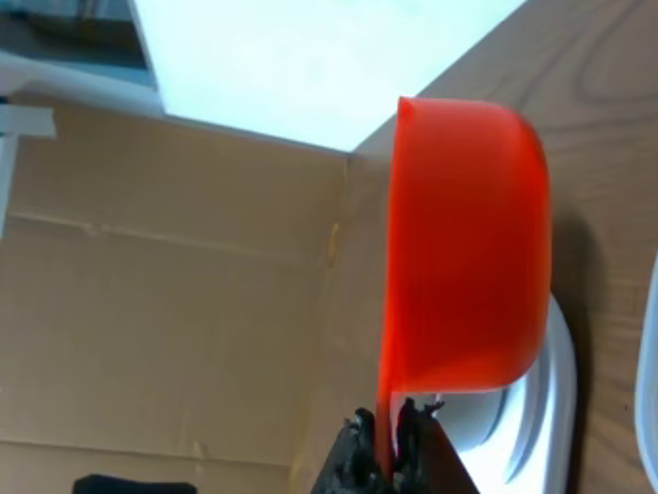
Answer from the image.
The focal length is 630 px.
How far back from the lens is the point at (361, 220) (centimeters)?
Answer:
100.1
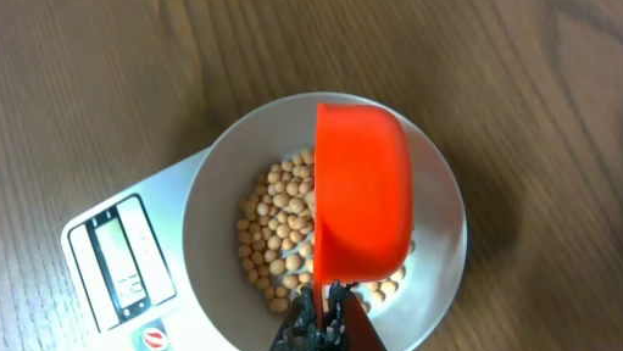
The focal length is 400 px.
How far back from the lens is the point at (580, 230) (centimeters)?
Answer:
23.4
